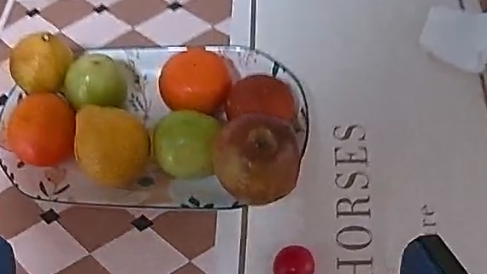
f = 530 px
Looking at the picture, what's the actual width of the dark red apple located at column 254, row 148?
6 cm
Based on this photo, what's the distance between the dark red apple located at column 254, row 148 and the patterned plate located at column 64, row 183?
18 cm
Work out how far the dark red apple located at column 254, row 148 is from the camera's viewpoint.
35 cm
